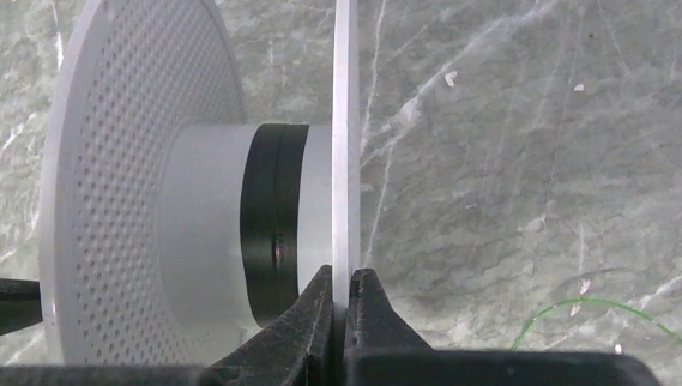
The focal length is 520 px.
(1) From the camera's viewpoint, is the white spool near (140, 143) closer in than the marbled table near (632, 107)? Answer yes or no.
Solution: yes
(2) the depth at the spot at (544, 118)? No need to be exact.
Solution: 31 centimetres
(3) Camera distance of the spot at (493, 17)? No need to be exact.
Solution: 32 centimetres
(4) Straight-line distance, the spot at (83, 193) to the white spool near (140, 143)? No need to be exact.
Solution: 3 centimetres
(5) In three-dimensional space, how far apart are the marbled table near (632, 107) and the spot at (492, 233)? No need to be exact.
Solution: 11 centimetres
